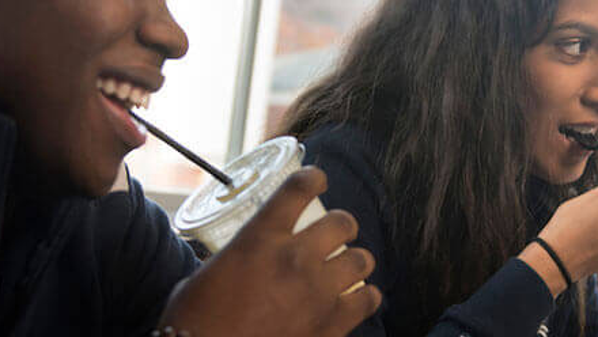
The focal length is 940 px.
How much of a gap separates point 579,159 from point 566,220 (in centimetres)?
30

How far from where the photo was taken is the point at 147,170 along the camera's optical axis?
246cm

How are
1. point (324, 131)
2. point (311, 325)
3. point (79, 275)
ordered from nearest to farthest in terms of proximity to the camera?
point (311, 325), point (79, 275), point (324, 131)

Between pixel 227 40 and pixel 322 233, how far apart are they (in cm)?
181

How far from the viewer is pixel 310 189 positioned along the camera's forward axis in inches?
30.4

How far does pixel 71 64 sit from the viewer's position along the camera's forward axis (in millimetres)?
837

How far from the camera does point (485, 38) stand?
1.53 metres

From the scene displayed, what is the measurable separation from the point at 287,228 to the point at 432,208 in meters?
0.71

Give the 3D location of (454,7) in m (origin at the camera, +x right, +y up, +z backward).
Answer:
(0.26, 0.27, -1.56)

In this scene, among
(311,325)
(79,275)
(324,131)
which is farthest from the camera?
(324,131)

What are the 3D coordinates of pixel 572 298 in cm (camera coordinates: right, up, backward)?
(48, -23, -163)

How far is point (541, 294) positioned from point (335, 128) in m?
0.42

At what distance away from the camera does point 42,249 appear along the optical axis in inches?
38.3

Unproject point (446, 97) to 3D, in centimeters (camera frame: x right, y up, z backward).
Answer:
(24, 12, -153)

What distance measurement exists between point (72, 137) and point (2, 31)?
0.11m

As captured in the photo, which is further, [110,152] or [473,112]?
[473,112]

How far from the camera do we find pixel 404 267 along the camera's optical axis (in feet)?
4.77

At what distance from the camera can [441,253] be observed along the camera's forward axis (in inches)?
57.2

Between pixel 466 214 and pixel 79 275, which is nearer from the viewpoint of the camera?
pixel 79 275

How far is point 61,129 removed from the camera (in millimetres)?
850

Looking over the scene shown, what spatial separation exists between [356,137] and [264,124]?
1.17m

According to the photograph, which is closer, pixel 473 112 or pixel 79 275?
pixel 79 275

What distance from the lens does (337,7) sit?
278 centimetres
